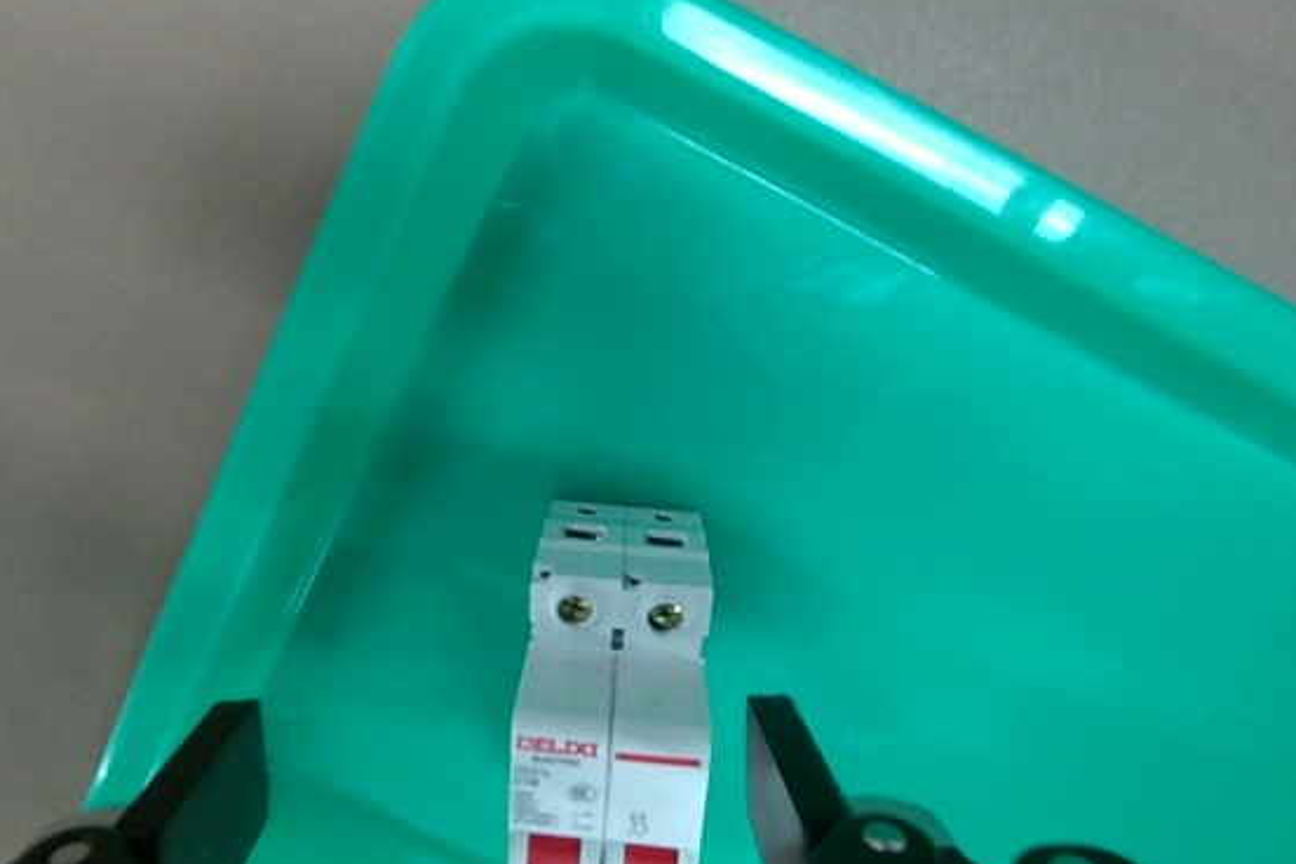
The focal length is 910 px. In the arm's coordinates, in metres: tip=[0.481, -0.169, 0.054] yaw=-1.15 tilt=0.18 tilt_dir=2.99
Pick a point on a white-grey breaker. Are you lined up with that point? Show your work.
White-grey breaker: pixel (606, 752)
Where the gripper would land: (504, 721)
Gap right in the image ≈ 0.019 m
Gap up in the image ≈ -0.001 m
Image right, in the arm's axes = (cos(yaw), sin(yaw)) = (cos(-1.15), sin(-1.15)) = (0.408, -0.913)
Image up, in the arm's axes = (-sin(yaw), cos(yaw)) = (0.913, 0.408)
Move = gap right × image right + gap up × image up = 0.019 × (0.408, -0.913) + (-0.001) × (0.913, 0.408) = (0.007, -0.018) m
Goal = tip + move = (0.481, -0.169) + (0.007, -0.018) = (0.488, -0.187) m
Length of the move = √(0.007² + (-0.018)²) = 0.019 m
Lined up (within 0.02 m)? 0.019 < 0.02, so yes
